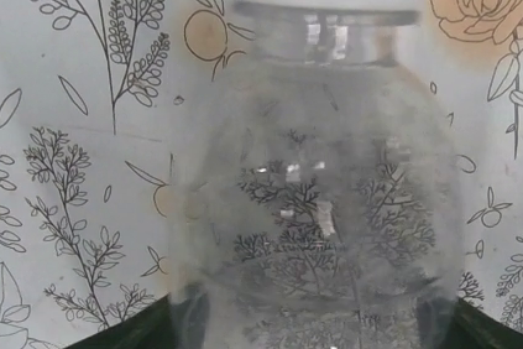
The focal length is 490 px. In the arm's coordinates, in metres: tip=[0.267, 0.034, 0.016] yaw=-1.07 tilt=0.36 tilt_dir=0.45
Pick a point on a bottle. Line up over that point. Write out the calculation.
Bottle: at (317, 248)
Spot straight below the gripper: (311, 283)
Offset right in the picture ≈ 0.001 m
Offset up in the picture ≈ 0.013 m
Picture right, in the arm's axes = (cos(yaw), sin(yaw)) = (cos(-1.07), sin(-1.07)) = (0.480, -0.877)
Picture up, in the arm's axes = (-sin(yaw), cos(yaw)) = (0.877, 0.480)
Move = offset right × picture right + offset up × picture up = 0.001 × (0.480, -0.877) + 0.013 × (0.877, 0.480) = (0.012, 0.005) m
New position = tip + move = (0.267, 0.034) + (0.012, 0.005) = (0.279, 0.039) m
Distance to move = √(0.012² + 0.005²) = 0.013 m
Lined up before moving (within 0.02 m)? 0.013 < 0.02, so yes
